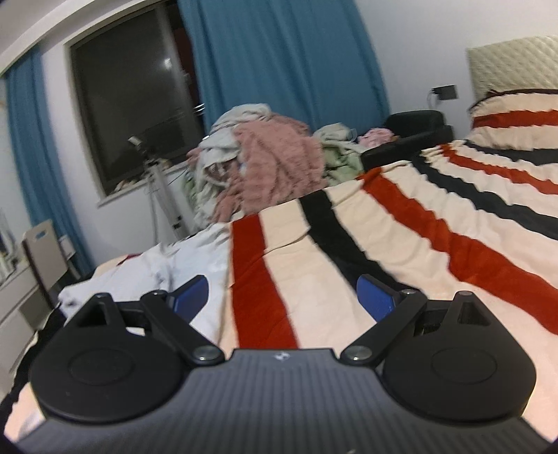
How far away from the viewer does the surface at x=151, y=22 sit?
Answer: approximately 4.7 ft
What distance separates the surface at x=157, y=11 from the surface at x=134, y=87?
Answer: approximately 2.3 ft
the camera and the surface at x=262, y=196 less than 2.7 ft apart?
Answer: no
